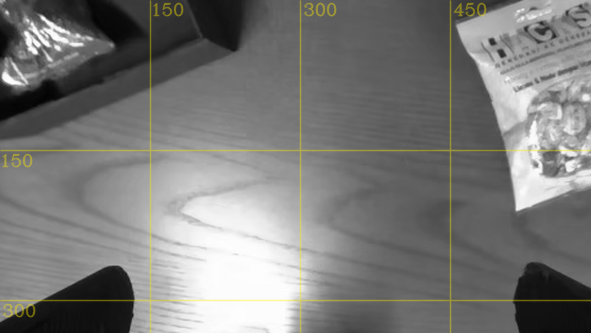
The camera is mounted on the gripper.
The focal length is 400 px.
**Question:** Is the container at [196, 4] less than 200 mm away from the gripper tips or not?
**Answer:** no

